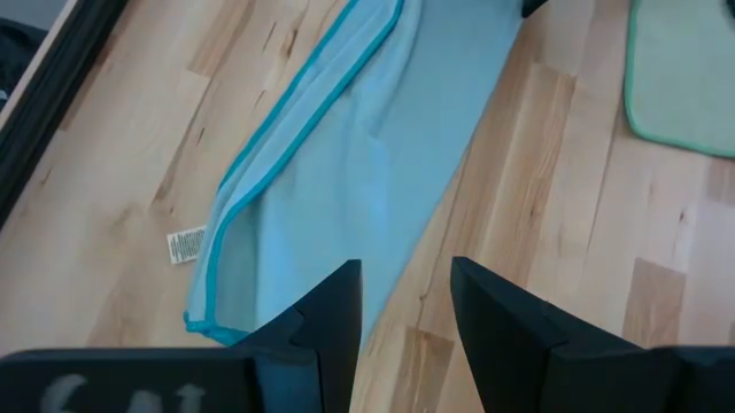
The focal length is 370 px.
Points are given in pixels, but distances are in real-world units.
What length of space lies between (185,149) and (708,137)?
46.4cm

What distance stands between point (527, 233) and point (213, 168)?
26.6 centimetres

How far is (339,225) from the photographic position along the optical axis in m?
0.300

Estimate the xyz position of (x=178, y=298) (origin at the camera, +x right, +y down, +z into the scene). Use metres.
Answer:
(-0.147, 0.068, 0.282)

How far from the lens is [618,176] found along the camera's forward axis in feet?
1.073

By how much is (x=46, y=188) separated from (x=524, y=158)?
39.1cm

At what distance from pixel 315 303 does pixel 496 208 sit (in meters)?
0.266

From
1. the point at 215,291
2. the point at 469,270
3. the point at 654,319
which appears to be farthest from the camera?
the point at 654,319

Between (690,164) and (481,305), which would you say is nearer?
(481,305)

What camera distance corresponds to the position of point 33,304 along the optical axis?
0.273 m

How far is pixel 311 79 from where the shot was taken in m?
0.319

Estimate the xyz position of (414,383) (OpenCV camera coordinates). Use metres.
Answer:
(0.033, 0.133, 0.283)

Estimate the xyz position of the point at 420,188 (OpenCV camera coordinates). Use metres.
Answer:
(0.042, -0.018, 0.311)

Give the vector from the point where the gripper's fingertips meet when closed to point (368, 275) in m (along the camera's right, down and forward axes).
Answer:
(-0.013, 0.033, 0.185)

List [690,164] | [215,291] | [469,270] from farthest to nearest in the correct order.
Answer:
[690,164]
[215,291]
[469,270]

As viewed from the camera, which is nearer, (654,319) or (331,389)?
(331,389)

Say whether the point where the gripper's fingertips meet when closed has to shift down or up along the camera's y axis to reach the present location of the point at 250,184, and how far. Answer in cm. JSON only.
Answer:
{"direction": "up", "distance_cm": 3.9}

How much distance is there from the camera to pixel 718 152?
13.25 inches

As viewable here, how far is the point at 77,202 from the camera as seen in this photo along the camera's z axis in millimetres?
288

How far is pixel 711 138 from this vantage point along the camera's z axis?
0.339 meters

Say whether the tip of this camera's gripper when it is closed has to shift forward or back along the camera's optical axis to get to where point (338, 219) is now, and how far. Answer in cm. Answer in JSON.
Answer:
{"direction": "forward", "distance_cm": 19.1}

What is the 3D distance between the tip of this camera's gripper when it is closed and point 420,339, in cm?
19.9

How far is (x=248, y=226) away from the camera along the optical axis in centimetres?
29.1

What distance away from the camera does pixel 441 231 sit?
306 millimetres

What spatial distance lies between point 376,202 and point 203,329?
6.39 inches

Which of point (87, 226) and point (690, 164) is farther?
point (690, 164)

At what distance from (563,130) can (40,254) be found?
43.9cm
